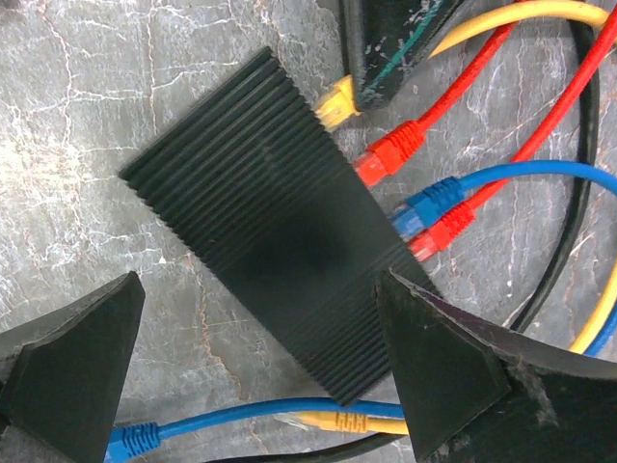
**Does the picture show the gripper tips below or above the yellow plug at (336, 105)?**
In the picture, the gripper tips are below the yellow plug at (336, 105).

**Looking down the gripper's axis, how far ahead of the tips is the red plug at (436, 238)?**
2.9 centimeters or so.

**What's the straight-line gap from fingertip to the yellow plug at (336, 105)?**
approx 7.1 centimeters

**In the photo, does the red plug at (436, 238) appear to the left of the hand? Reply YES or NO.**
NO

